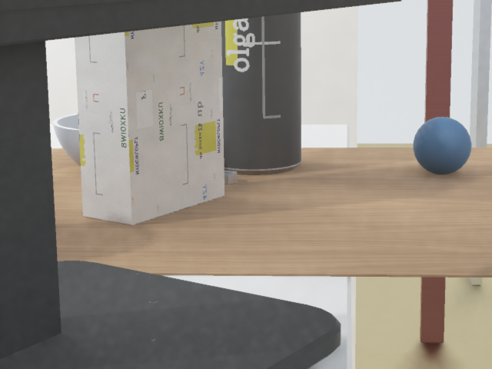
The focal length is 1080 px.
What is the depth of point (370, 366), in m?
2.488
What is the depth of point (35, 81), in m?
0.397
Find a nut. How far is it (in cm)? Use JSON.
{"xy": [231, 177], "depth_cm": 72.5}
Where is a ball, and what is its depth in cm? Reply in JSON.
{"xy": [442, 145], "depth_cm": 72.5}
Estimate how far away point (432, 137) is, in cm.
72.8
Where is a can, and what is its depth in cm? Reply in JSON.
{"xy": [262, 94], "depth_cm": 73.8}
